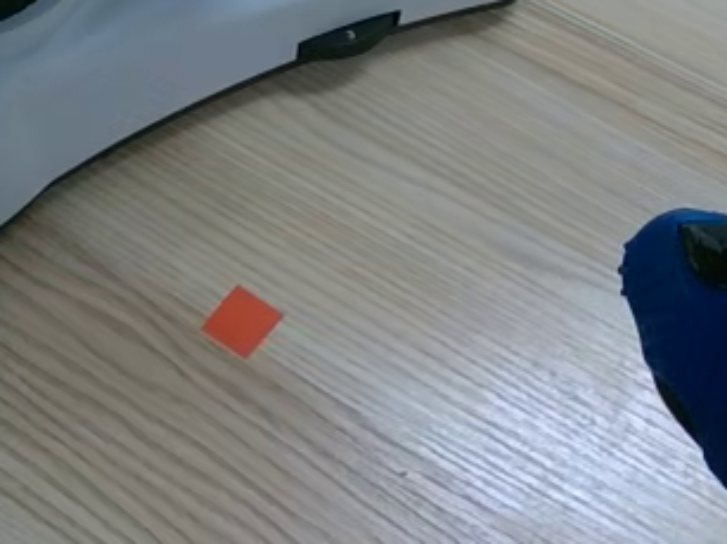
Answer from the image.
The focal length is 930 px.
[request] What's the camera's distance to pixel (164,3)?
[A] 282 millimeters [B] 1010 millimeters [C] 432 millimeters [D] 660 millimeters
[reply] [A] 282 millimeters
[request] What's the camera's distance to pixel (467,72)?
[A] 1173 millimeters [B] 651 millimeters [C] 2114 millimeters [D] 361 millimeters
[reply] [D] 361 millimeters
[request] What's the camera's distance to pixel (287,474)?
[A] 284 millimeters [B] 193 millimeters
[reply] [A] 284 millimeters
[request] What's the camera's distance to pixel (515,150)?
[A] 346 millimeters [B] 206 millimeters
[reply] [A] 346 millimeters
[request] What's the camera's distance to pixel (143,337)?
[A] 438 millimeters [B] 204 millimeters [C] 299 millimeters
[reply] [C] 299 millimeters
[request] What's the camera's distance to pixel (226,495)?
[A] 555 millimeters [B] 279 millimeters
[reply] [B] 279 millimeters
